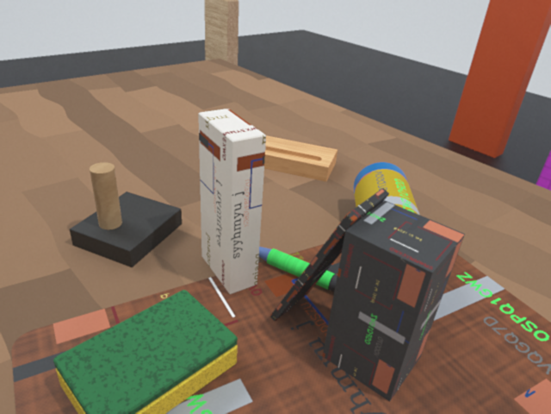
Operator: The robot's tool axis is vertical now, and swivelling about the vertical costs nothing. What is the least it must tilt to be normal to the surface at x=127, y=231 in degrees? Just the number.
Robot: 0
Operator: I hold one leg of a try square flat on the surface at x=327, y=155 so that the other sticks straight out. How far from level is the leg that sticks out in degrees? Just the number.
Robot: 89
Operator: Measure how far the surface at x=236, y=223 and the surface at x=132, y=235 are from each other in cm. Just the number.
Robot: 11.0
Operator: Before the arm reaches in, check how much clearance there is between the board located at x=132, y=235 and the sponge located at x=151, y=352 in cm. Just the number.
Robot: 7.0
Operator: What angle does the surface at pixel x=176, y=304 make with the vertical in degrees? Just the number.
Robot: 90
